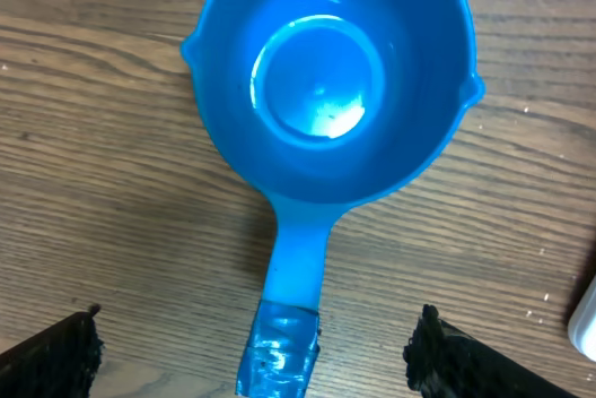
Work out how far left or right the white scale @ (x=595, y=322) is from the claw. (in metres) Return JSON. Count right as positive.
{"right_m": 0.143}

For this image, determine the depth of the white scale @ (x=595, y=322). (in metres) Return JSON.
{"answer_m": 0.155}

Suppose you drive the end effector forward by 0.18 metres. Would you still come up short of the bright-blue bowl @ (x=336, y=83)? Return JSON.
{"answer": false}

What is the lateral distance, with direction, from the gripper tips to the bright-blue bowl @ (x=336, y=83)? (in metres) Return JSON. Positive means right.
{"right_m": 0.033}

